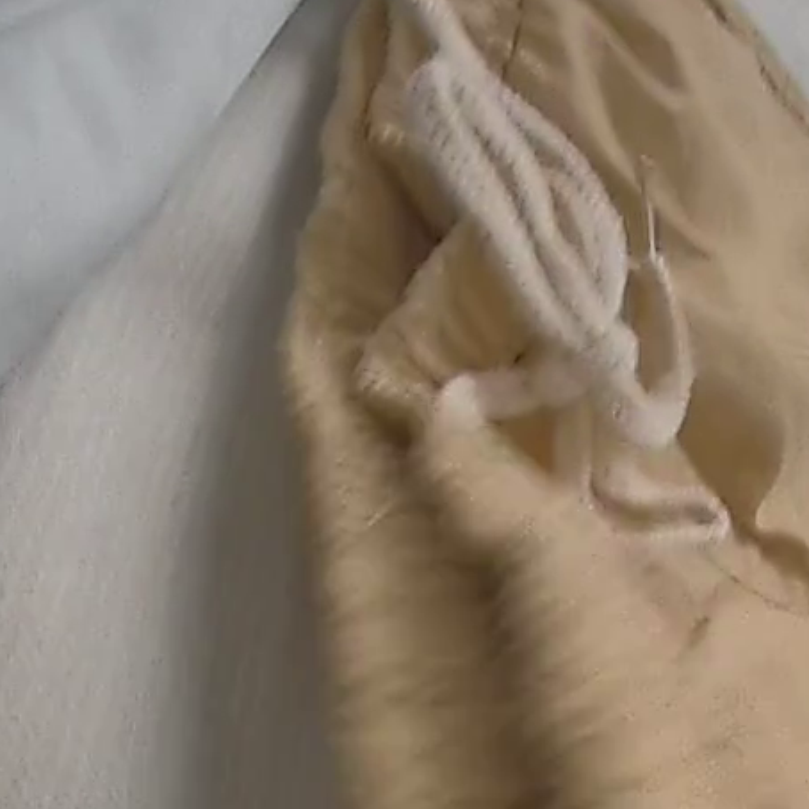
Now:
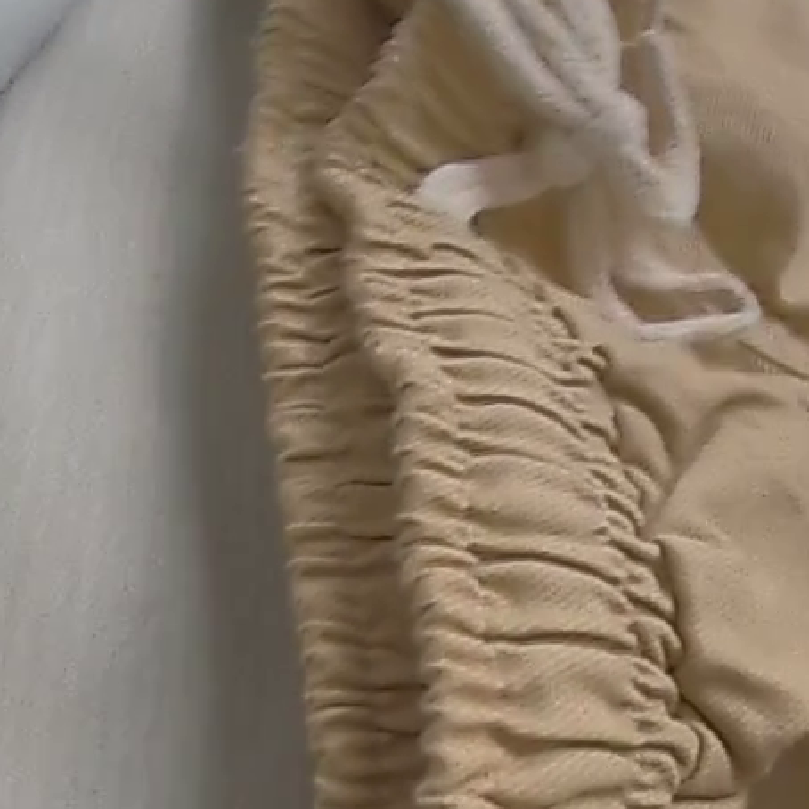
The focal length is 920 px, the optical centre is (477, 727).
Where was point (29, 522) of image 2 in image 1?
[31, 737]
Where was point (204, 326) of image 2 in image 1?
[218, 556]
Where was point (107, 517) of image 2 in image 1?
[103, 738]
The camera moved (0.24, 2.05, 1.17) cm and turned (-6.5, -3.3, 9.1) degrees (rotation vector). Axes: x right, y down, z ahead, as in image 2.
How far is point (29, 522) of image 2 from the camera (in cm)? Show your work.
Match in image 1: (31, 737)
Lens distortion: too large to triangulate
Estimated depth ≈ 9.7 cm
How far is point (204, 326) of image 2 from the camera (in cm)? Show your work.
Match in image 1: (218, 556)
Lens distortion: too large to triangulate
Estimated depth ≈ 11.4 cm
